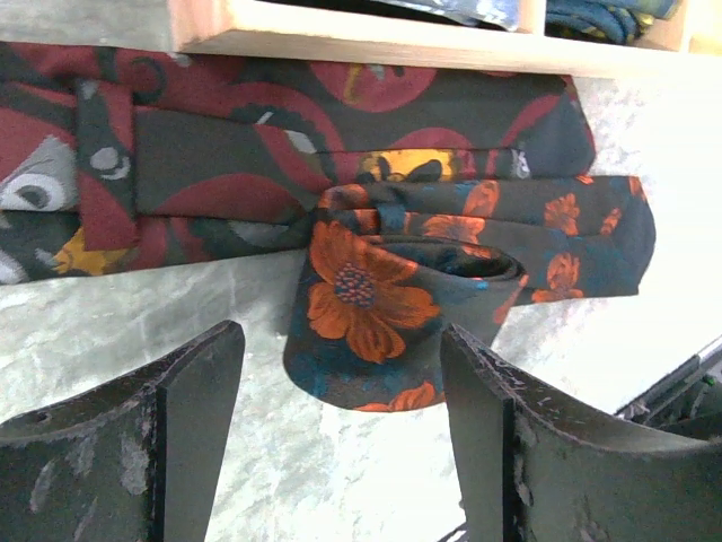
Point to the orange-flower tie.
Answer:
(380,298)

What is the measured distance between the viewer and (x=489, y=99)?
22.5 cm

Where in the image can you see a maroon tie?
(18, 169)

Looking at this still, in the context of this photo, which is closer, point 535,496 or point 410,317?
point 535,496

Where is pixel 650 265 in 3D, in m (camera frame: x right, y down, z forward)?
(0.216, -0.004, 0.362)

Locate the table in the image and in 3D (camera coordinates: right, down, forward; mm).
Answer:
(53,328), at (-95, 18, 149)

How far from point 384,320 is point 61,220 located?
9.9 centimetres

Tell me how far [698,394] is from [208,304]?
453 mm

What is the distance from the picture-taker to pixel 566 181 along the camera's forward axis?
26.3cm

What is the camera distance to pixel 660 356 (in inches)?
16.08

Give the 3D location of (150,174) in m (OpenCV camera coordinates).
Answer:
(-0.061, -0.028, 0.141)

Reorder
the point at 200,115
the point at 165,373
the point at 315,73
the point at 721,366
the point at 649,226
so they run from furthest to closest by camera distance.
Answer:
the point at 721,366 → the point at 649,226 → the point at 315,73 → the point at 200,115 → the point at 165,373

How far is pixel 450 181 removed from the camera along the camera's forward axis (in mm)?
219

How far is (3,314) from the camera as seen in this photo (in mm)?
141

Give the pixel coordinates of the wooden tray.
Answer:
[368,46]

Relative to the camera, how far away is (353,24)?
12.9cm

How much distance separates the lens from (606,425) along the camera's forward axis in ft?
0.244

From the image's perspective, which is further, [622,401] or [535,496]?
[622,401]

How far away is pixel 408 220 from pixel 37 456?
16.5 centimetres

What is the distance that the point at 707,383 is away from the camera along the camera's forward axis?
1.452 ft

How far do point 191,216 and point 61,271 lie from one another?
40mm
